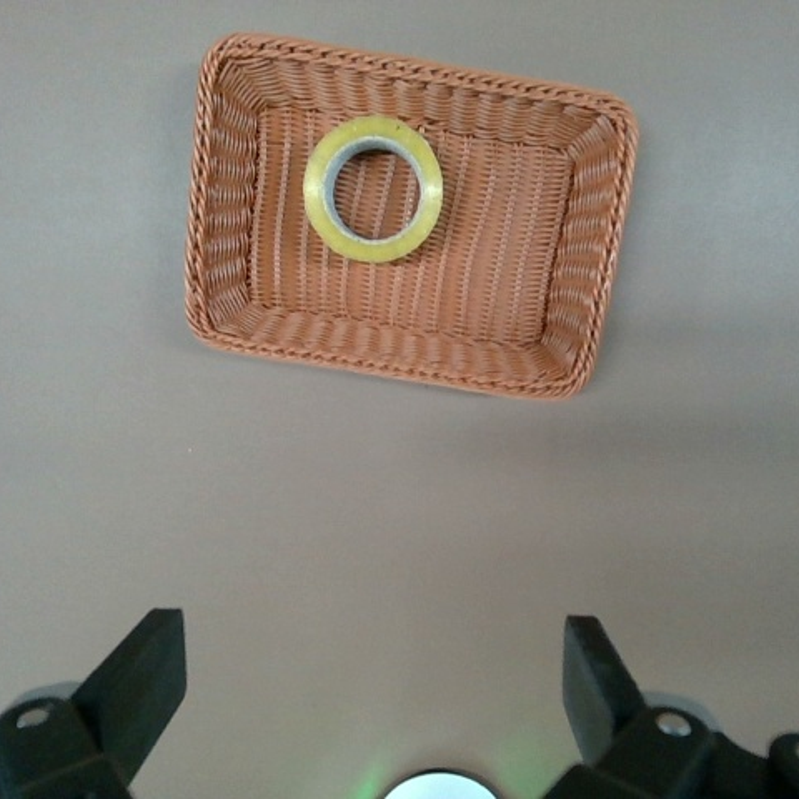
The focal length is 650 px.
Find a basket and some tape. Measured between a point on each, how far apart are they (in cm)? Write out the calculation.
Basket: at (495, 308), depth: about 58.2 cm
Tape: at (365, 133), depth: about 50.3 cm
Gap in the image plane: about 16.7 cm
Depth gap = 58.2 - 50.3 = 7.9 cm
Total distance = sqrt(gap in the image plane^2 + depth gap^2) = sqrt(16.7^2 + 7.9^2) = 18.5 cm
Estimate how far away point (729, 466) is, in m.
0.61
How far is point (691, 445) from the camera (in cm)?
60.7
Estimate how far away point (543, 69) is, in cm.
54.2
